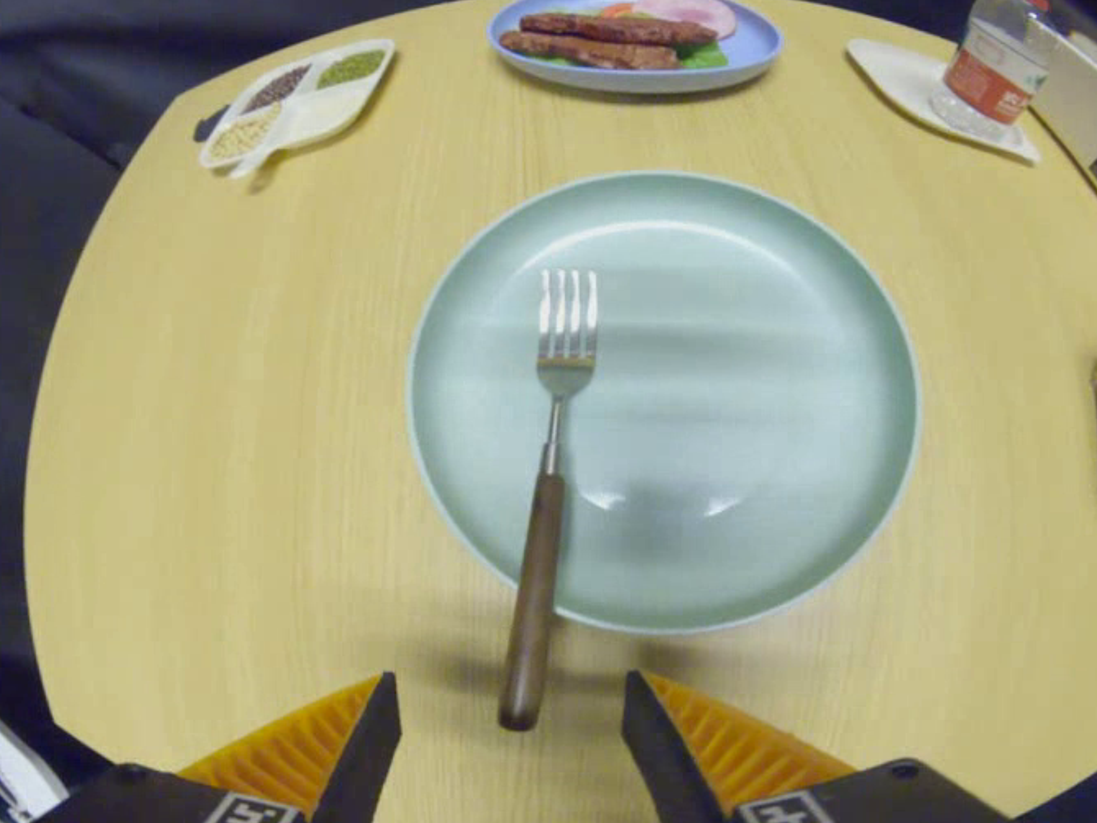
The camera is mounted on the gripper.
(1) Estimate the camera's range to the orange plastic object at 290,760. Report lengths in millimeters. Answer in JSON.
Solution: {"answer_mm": 89}
